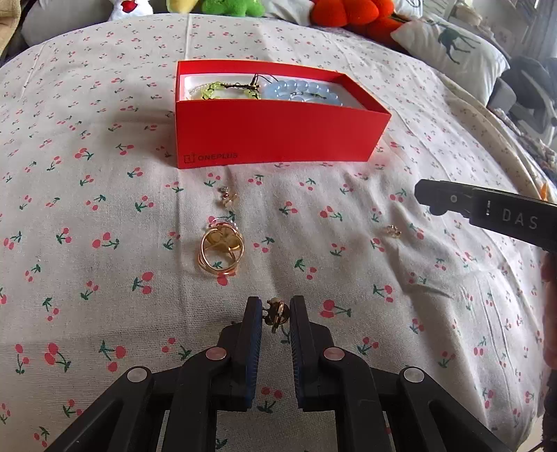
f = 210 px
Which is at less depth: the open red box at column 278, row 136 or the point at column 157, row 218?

point at column 157, row 218

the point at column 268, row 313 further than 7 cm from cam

yes

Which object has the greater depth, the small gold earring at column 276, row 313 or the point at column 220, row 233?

point at column 220, row 233

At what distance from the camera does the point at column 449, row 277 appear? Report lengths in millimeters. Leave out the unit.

159

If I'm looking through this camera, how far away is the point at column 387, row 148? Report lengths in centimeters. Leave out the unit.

26.0

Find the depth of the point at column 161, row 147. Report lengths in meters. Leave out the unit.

0.184

